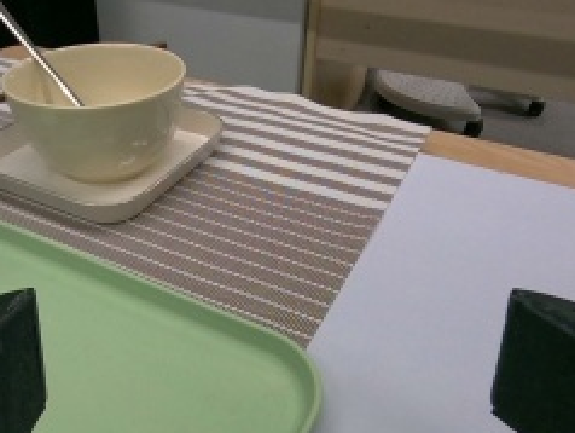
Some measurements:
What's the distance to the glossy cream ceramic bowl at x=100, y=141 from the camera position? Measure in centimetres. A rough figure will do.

32 centimetres

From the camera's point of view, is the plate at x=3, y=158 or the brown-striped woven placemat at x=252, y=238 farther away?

the plate

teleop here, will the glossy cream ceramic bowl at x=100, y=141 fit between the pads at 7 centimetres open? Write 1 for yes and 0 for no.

0

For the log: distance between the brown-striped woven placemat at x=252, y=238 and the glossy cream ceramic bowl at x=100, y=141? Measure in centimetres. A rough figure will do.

11 centimetres

